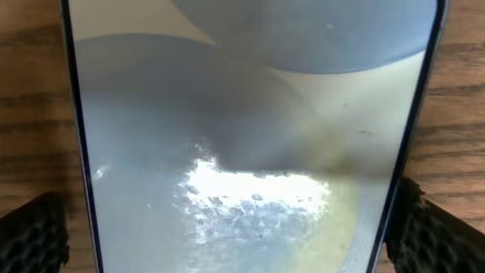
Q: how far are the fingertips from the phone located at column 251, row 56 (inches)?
1.8
